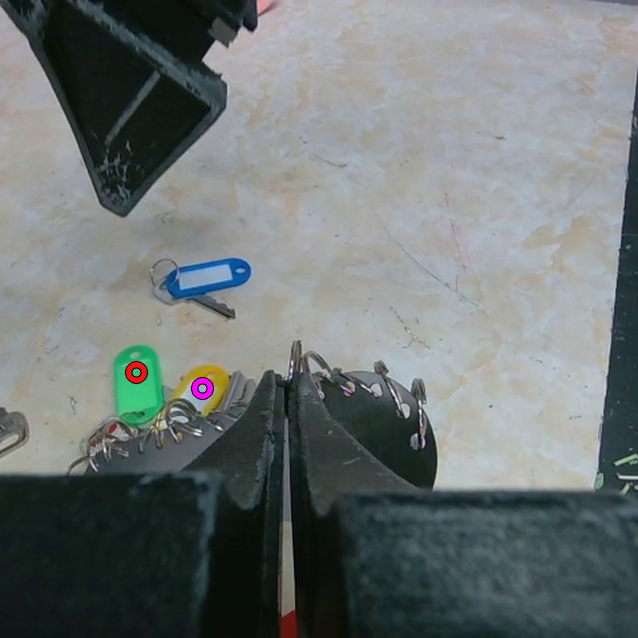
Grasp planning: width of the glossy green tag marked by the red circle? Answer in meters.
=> About 0.024 metres
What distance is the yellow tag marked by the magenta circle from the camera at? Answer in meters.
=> About 0.247 metres
